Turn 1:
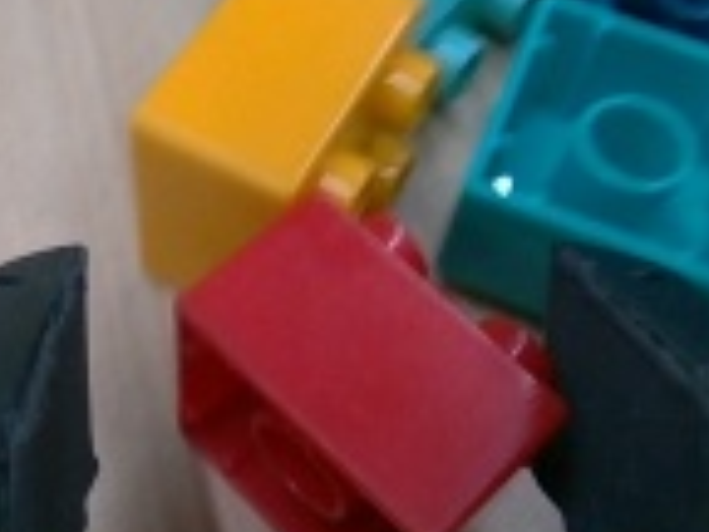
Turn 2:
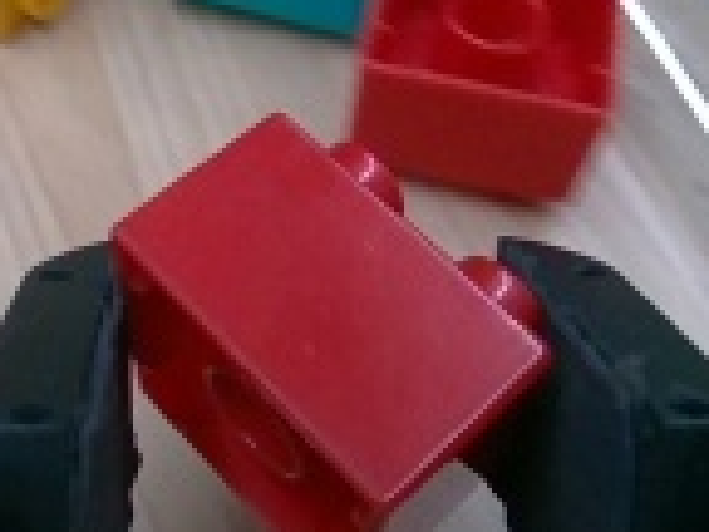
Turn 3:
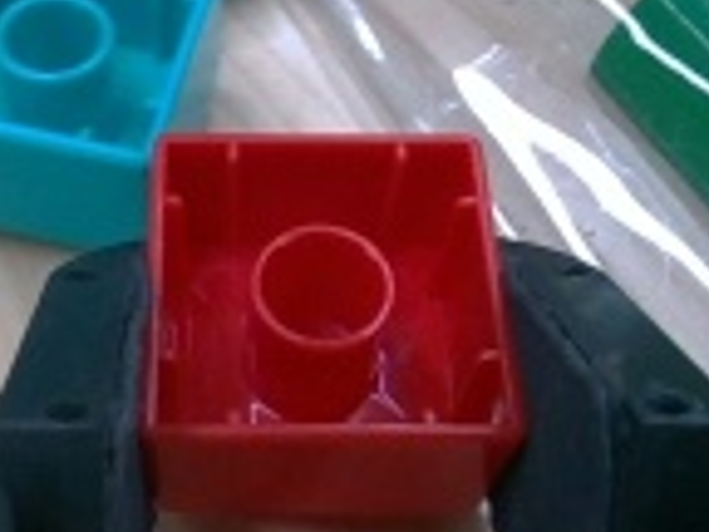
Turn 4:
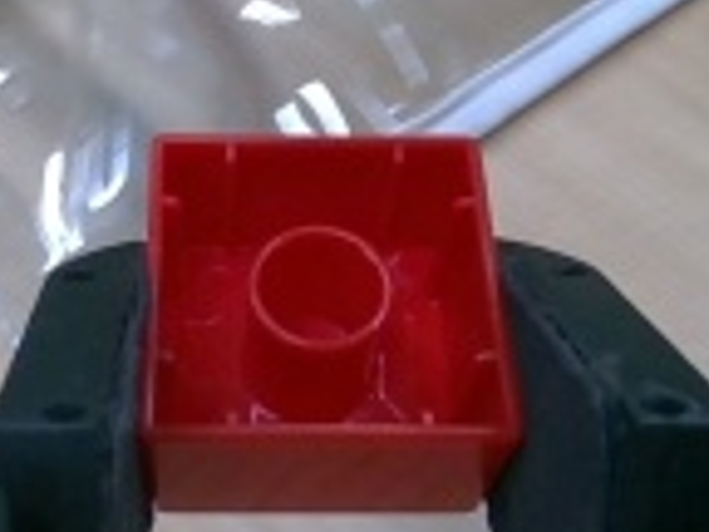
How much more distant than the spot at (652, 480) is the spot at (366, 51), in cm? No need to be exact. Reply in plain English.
About 16 cm further away.
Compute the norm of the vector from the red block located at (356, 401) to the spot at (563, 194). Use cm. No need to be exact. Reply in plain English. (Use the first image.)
Approximately 5 cm.
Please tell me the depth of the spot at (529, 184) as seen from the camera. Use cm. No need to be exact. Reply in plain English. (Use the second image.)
That's 15 cm.
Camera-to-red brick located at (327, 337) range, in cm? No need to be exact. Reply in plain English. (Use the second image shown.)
The red brick located at (327, 337) sits about 8 cm away.
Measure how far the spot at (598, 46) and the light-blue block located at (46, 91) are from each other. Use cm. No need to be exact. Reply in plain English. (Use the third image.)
Somewhere around 8 cm.
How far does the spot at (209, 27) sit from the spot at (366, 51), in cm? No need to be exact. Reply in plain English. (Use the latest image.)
Roughly 3 cm in a straight line.
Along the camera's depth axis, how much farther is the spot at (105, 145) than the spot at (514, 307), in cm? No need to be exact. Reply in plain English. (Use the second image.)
6 cm farther.
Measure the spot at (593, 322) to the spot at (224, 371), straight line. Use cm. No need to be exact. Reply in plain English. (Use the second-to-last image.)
About 3 cm, straight-line.
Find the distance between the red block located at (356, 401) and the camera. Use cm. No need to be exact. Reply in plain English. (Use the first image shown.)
That's 8 cm.
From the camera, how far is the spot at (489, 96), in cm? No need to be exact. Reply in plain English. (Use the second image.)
Close to 13 cm.
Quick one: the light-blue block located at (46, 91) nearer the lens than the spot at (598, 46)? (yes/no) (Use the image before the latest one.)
Yes
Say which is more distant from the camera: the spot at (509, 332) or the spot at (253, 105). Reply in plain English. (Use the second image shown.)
Probably the spot at (253, 105).
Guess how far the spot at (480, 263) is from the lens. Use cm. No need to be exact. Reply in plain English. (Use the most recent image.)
10 cm, roughly.
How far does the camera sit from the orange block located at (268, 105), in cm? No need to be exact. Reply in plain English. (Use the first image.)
The camera is 11 cm from the orange block located at (268, 105).
